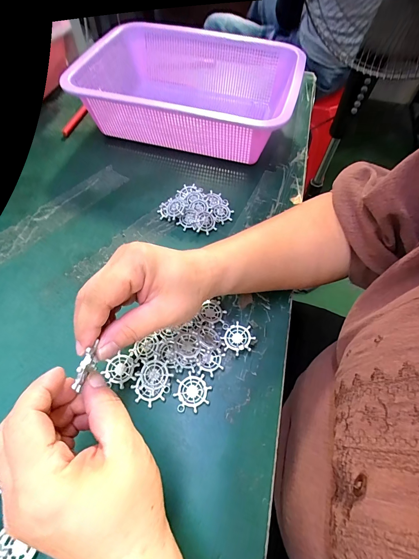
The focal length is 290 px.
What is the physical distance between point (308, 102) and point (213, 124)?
0.26m

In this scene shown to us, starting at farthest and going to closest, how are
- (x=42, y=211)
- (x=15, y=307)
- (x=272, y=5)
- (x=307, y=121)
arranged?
(x=272, y=5), (x=307, y=121), (x=42, y=211), (x=15, y=307)

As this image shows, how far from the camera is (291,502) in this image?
10.25 inches

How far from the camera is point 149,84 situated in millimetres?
500

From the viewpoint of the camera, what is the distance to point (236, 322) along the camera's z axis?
0.29 m

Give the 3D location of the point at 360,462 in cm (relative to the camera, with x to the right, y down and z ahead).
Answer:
(9.3, 11.3, 17.8)

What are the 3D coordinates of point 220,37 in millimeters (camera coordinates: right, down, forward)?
(17, -370, 441)

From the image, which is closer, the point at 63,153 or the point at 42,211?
the point at 42,211

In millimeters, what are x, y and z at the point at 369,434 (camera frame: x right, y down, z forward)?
(101, 98, 183)

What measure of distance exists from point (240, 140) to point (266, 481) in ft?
1.17

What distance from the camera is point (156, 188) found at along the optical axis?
15.23 inches

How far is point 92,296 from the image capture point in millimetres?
181

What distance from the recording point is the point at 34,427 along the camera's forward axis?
0.480 ft

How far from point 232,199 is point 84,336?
260mm

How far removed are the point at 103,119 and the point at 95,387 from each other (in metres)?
0.36

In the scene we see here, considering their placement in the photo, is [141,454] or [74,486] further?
[141,454]

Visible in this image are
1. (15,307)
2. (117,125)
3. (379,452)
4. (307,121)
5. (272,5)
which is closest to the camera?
(379,452)

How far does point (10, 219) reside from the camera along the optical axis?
0.35m

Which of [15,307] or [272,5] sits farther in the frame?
[272,5]

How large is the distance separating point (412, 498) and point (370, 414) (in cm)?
4.6

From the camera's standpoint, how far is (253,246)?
259 millimetres

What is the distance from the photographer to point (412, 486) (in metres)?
0.15

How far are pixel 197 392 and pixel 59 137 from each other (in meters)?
0.42
